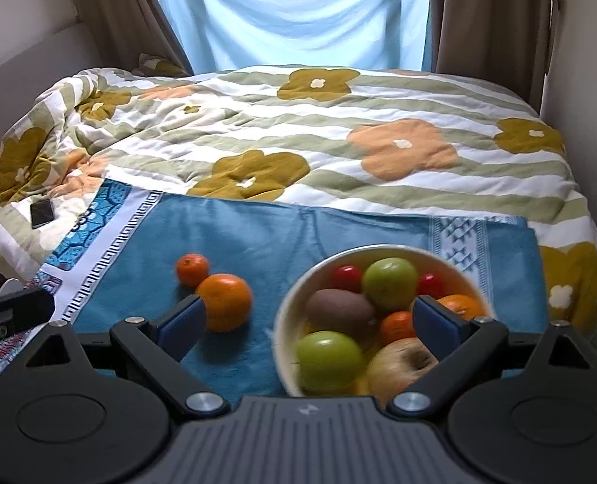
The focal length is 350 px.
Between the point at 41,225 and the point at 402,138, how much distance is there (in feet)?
3.36

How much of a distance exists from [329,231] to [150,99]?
109.1cm

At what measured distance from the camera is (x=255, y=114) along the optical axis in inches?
42.31

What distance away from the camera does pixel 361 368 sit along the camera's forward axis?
0.27 m

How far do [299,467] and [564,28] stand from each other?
1.45 meters

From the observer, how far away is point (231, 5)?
1367 mm

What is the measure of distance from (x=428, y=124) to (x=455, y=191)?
28.8cm

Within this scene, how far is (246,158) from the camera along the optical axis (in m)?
0.89

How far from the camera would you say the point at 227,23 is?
1.44 meters

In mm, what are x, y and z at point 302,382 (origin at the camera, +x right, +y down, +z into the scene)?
(3, 115, 272)

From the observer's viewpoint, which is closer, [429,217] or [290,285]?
[290,285]

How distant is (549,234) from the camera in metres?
0.59

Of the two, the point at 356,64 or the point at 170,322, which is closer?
the point at 170,322

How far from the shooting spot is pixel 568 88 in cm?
87.8

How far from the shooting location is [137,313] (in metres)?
0.37

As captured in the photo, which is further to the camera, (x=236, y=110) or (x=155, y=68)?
(x=155, y=68)

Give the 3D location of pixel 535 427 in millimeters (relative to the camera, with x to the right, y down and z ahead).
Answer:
(40, 33, 44)

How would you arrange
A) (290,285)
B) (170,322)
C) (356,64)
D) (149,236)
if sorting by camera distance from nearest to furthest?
(170,322), (290,285), (149,236), (356,64)

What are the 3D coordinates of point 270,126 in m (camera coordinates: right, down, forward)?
(-0.085, -0.341, 1.004)

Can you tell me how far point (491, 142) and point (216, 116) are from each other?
84.4 centimetres

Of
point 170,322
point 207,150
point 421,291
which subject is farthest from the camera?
point 207,150

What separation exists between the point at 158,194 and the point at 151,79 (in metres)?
1.16

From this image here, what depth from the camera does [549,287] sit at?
0.51 meters
